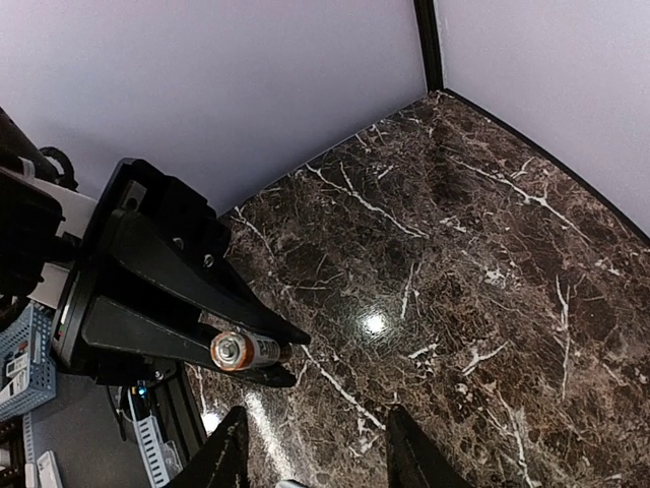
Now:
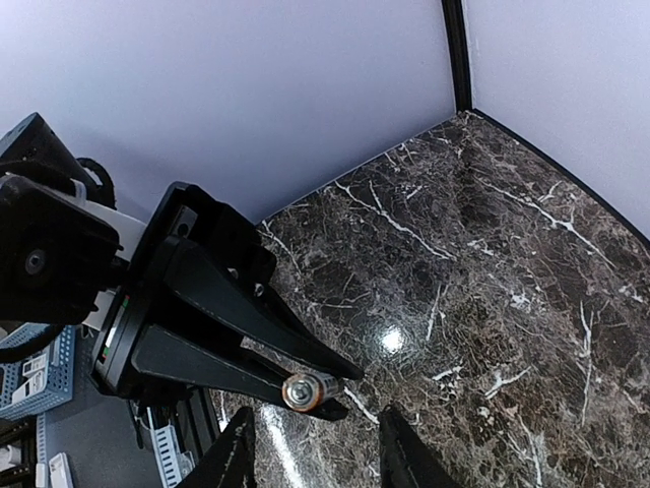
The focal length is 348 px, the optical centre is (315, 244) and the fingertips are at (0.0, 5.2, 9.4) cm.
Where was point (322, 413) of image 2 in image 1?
[264, 378]
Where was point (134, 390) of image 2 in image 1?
[88, 366]
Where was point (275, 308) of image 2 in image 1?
[223, 277]
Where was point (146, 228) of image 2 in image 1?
[97, 204]
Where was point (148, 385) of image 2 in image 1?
[103, 361]
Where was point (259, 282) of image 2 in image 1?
[209, 253]
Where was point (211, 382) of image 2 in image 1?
[157, 351]
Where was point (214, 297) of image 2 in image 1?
[157, 265]
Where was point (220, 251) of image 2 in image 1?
[170, 224]
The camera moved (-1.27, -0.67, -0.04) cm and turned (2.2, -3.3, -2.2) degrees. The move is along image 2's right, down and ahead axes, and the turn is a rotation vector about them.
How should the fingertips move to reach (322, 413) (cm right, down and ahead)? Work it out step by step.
Match in image 1: (264, 378)
Lens distortion: too large to triangulate
Depth by eye ≈ 10.6 cm
Right of the camera ≈ 0.2 cm
Down from the camera ≈ 5.6 cm
Offset = (right, down, depth) − fingertips = (0.2, 5.6, 10.6) − (0.0, 5.2, 9.4) = (0.2, 0.4, 1.2) cm
Between the fingers? maybe
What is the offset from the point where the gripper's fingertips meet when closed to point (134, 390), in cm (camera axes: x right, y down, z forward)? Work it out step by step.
Match in image 1: (88, 366)
Lens distortion: too large to triangulate
Depth by eye ≈ 12.5 cm
Right of the camera ≈ -7.7 cm
Down from the camera ≈ 6.2 cm
Offset = (right, down, depth) − fingertips = (-7.7, 6.2, 12.5) − (0.0, 5.2, 9.4) = (-7.7, 1.0, 3.1) cm
Between the fingers? no
